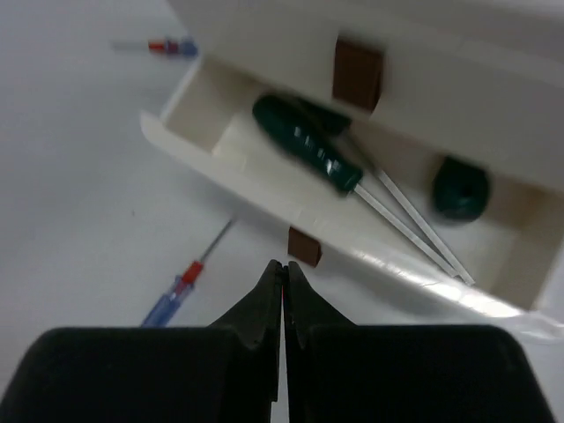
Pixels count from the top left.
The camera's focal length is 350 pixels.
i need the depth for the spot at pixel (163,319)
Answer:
341 millimeters
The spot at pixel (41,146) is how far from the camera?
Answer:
431 millimeters
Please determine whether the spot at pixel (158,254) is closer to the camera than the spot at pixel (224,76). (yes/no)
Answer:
no
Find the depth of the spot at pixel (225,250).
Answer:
348 millimeters
